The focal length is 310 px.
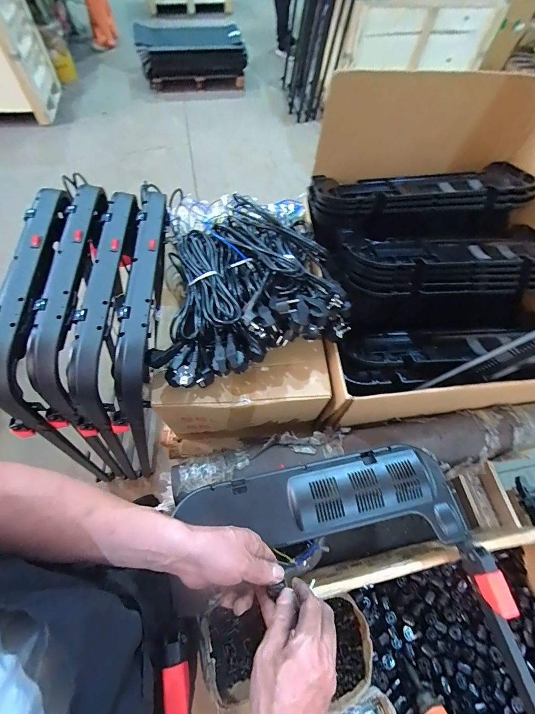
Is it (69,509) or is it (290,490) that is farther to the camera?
(290,490)

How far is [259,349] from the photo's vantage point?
56.3 cm

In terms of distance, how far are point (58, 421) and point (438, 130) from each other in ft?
3.423

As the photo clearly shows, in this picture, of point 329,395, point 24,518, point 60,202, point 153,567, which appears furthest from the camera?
point 60,202

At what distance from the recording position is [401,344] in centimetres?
69.6

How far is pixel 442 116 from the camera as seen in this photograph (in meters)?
0.685

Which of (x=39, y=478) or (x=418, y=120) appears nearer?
(x=39, y=478)

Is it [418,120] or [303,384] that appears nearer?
[303,384]

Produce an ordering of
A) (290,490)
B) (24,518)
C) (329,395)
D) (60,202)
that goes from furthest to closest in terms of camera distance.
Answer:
(60,202) > (329,395) > (290,490) > (24,518)

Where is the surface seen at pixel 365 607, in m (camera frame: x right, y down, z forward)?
(0.192, 0.488, 0.607)

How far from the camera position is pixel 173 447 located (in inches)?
30.67

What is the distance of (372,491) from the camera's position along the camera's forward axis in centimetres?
52.7

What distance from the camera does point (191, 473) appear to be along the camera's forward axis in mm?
572

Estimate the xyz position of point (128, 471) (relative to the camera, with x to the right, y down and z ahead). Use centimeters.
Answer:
(-43.7, 35.9, 98.1)

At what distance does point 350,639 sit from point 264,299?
64.8cm

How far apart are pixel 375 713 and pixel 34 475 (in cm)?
69.9

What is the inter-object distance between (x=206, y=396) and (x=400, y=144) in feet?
2.380

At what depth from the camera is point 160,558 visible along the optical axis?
37.8 centimetres

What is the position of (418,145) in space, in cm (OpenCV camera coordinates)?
(35.6, -49.8, 73.3)

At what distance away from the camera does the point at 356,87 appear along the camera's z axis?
589 millimetres

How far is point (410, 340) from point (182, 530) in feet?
1.970

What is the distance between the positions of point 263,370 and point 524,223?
0.739 metres

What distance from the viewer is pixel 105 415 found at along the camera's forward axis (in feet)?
1.964
